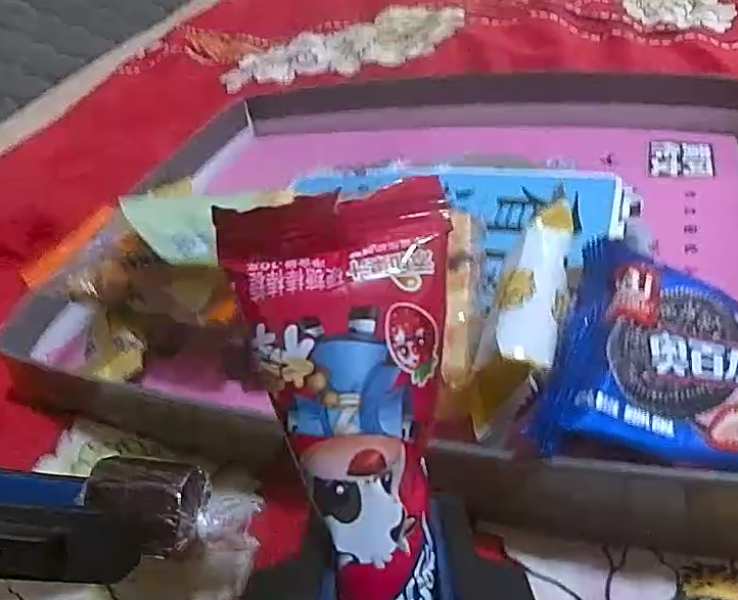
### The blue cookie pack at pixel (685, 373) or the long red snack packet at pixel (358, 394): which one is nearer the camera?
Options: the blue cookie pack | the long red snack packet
the long red snack packet

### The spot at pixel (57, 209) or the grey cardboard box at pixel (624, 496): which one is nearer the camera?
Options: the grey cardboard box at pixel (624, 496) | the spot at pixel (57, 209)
the grey cardboard box at pixel (624, 496)

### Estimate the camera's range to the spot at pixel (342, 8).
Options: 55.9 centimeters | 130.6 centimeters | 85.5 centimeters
55.9 centimeters

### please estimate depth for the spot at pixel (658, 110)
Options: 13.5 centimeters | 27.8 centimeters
27.8 centimeters

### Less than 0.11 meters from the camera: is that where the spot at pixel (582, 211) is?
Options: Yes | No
No

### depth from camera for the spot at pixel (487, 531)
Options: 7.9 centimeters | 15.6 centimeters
15.6 centimeters

